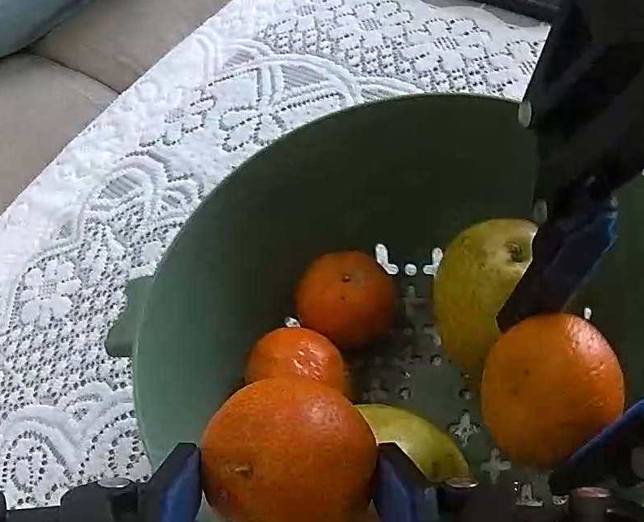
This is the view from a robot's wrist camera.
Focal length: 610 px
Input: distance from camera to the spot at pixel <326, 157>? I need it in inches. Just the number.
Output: 10.0
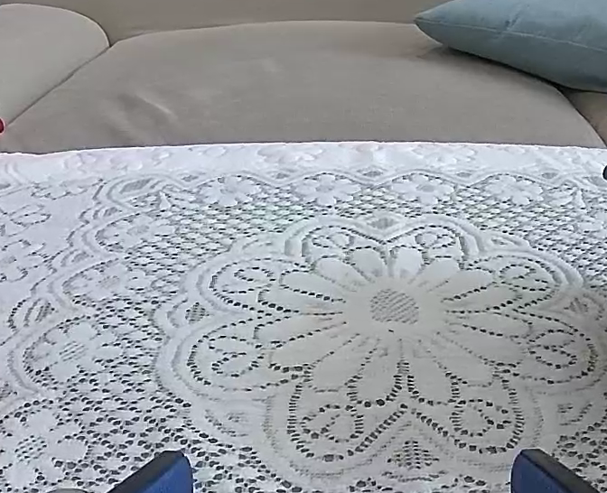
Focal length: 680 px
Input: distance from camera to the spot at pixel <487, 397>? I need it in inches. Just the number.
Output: 12.0
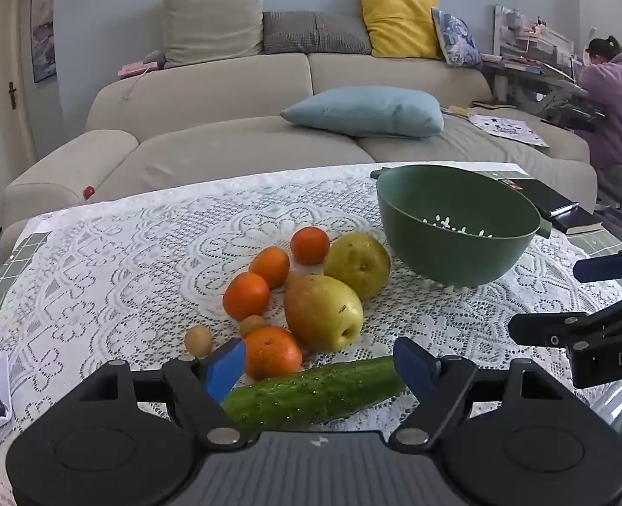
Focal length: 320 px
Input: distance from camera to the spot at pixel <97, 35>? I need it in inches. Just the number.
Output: 38.9
